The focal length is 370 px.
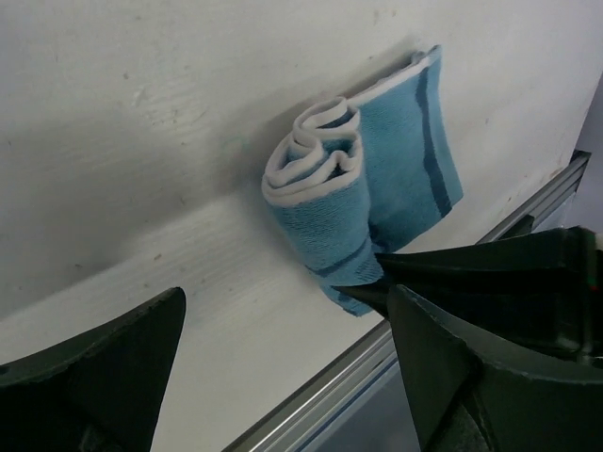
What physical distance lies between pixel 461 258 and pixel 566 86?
0.364 metres

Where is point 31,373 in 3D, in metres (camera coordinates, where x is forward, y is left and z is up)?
(0.068, 0.052, -0.027)

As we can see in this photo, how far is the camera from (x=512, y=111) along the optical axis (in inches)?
14.15

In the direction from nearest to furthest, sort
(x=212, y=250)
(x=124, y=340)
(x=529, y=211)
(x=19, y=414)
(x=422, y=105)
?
(x=19, y=414) → (x=124, y=340) → (x=212, y=250) → (x=422, y=105) → (x=529, y=211)

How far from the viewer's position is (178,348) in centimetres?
20.6

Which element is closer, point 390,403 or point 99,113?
point 99,113

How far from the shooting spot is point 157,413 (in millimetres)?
119

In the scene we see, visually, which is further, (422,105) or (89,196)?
(422,105)

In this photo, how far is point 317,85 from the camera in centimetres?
19.3

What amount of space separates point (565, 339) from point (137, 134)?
19.8cm

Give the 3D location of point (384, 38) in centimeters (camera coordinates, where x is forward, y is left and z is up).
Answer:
(21.0, -4.5, 11.0)

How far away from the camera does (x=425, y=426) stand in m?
0.105

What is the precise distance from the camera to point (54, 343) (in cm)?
15.8

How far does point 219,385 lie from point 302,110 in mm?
182

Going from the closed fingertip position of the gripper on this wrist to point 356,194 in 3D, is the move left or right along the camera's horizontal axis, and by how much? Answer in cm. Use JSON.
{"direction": "right", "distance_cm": 3.1}

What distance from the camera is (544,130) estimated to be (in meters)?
0.439

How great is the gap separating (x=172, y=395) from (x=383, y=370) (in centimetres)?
26.3

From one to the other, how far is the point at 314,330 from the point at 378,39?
207 mm

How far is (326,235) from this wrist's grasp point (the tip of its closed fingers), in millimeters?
36

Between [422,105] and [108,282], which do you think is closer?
[108,282]

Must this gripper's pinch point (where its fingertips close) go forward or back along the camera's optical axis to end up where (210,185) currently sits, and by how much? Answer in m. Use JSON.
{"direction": "forward", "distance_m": 0.028}

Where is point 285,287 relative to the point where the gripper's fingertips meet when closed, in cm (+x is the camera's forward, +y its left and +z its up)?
(9.7, 0.6, -1.5)

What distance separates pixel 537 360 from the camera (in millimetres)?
75

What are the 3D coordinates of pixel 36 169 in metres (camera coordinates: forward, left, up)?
(0.128, 0.096, 0.021)

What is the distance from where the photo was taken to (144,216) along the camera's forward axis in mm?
161

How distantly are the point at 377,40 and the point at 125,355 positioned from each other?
0.199m

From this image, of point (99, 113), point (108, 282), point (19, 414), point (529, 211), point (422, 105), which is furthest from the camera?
point (529, 211)
